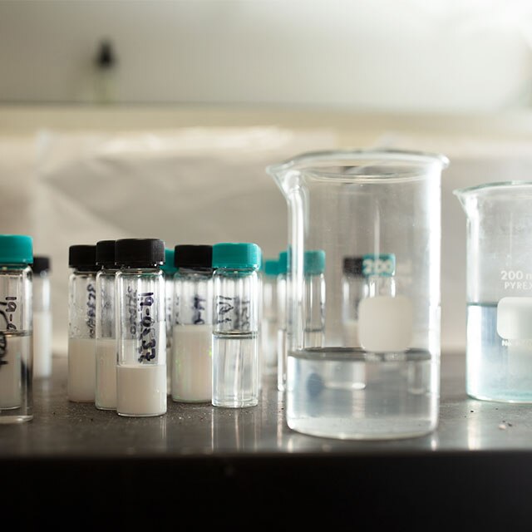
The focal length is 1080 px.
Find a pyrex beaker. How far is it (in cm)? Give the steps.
Position in the image: (364, 293)
Edge pixels: (364, 150), (364, 437)
Size in the image = 437 - 150 = 287 px
True size: about 10.8 cm
Distance = focal length * true size / size in the image = 1080 * 10.8 / 287 = 40.6 cm
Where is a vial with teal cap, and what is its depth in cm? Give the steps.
Position in the image: (235, 324)
Edge pixels: (235, 407), (237, 243)
Size in the image = sqrt((237 - 235)^2 + (407 - 243)^2) = 164 px
True size: about 7.3 cm
Distance = focal length * true size / size in the image = 1080 * 7.3 / 164 = 48.1 cm
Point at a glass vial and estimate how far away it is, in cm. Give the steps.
Position in the image: (140, 328)
Edge pixels: (140, 238), (141, 416)
Size in the image = sqrt((141 - 140)^2 + (416 - 238)^2) = 178 px
True size: about 7.4 cm
Distance = focal length * true size / size in the image = 1080 * 7.4 / 178 = 44.9 cm
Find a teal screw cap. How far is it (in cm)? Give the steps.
Position in the image: (236, 255)
Edge pixels: (213, 254), (260, 256)
Size in the image = sqrt((260 - 213)^2 + (256 - 254)^2) = 47 px
True size: about 2.0 cm
Distance = focal length * true size / size in the image = 1080 * 2.0 / 47 = 46.0 cm
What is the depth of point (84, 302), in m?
0.505
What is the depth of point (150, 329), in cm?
44.5
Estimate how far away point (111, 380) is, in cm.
46.2
